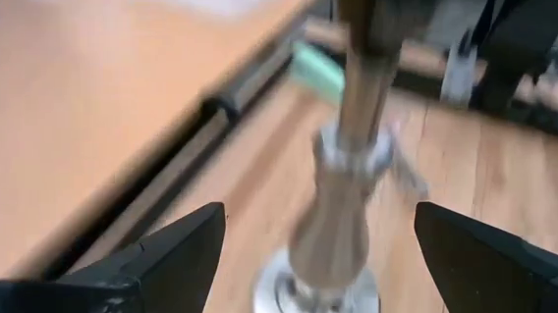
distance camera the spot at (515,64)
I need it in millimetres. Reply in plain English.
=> The estimated depth of the spot at (515,64) from the camera is 472 mm.
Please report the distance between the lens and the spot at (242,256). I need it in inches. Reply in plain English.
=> The distance from the camera to the spot at (242,256) is 14.7 in.
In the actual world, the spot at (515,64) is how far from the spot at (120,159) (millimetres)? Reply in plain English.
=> The distance of the spot at (515,64) from the spot at (120,159) is about 604 mm.
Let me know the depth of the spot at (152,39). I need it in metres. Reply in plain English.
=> In this image, the depth of the spot at (152,39) is roughly 0.674 m.
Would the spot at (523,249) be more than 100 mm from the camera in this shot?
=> no
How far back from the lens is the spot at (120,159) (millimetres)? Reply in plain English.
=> The estimated depth of the spot at (120,159) from the camera is 454 mm.
